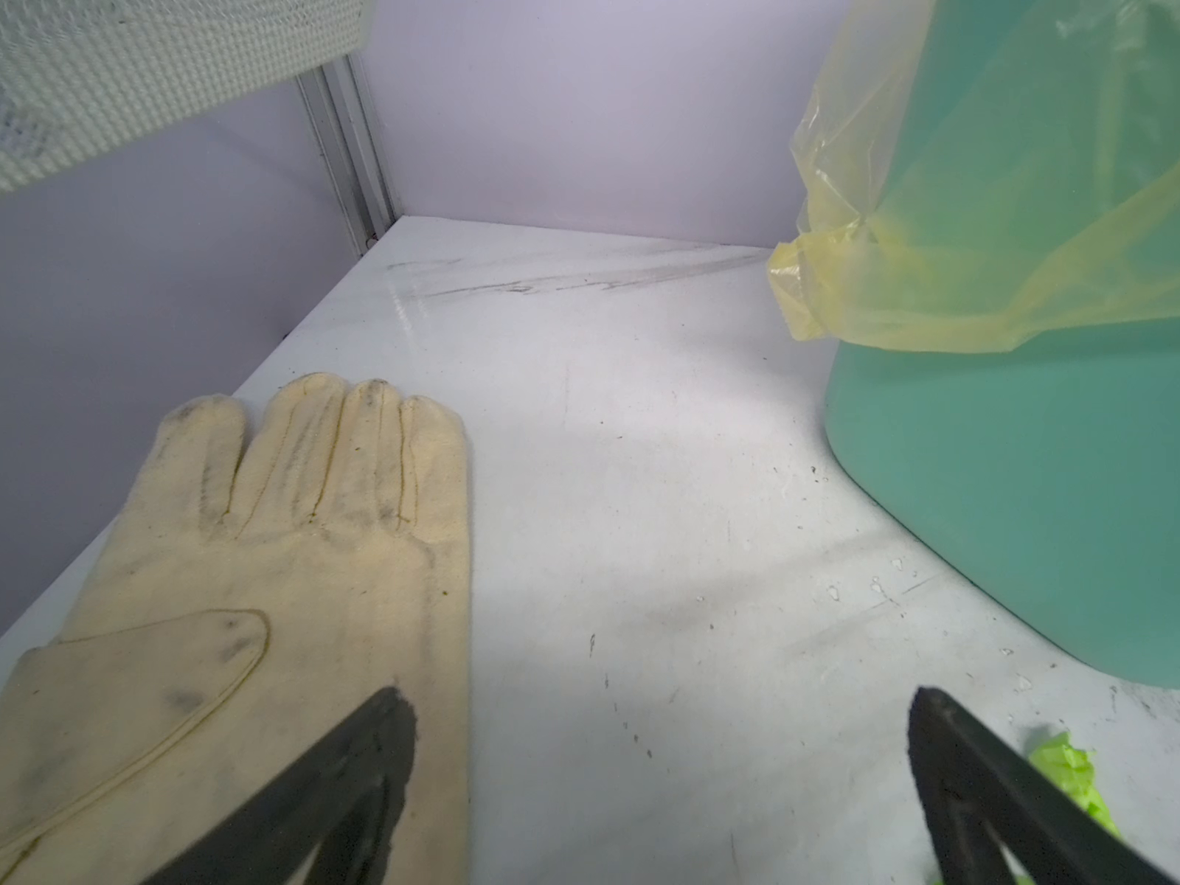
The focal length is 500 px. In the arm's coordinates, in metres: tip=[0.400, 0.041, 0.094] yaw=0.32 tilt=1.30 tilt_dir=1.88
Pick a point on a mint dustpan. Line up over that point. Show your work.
Mint dustpan: at (1143, 474)
Going straight down, the gripper lands at: (651, 830)
Offset right in the picture ~ 0.132 m
Offset up in the picture ~ 0.057 m
Picture right, in the arm's axes = (cos(yaw), sin(yaw)) = (cos(0.32), sin(0.32)) = (0.949, 0.315)
Picture up, in the arm's axes = (-sin(yaw), cos(yaw)) = (-0.315, 0.949)
Move = offset right * picture right + offset up * picture up = 0.132 * (0.949, 0.315) + 0.057 * (-0.315, 0.949) = (0.107, 0.096) m
Goal = tip + move = (0.400, 0.041) + (0.107, 0.096) = (0.507, 0.137) m
Length of the move = sqrt(0.107**2 + 0.096**2) = 0.144 m
Lined up before the move (within 0.02 m)? 0.144 >= 0.02, so no
